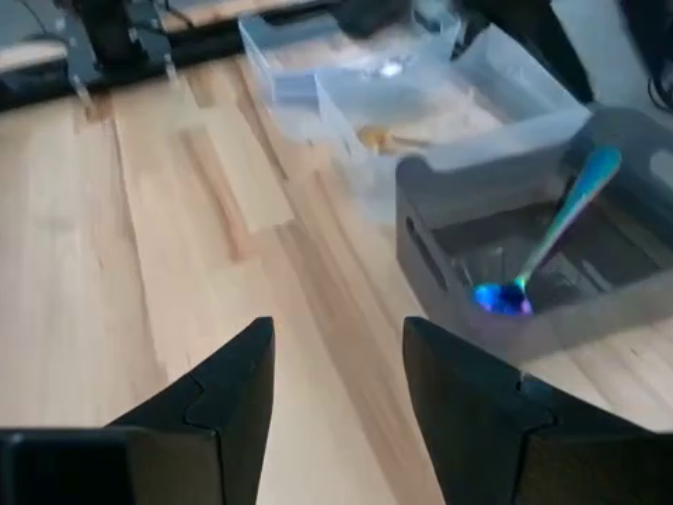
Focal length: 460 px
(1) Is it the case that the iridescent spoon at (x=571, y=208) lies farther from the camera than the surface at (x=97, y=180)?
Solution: nope
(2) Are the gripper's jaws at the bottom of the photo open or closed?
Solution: Open, with nothing between them
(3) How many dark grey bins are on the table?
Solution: There is one dark grey bin on the table.
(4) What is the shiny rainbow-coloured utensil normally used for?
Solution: It is normally used for eating or stirring food.
